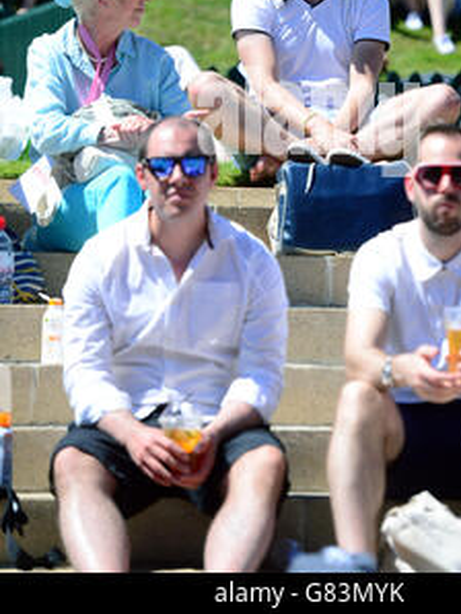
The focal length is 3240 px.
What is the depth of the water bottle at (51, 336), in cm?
1184.4
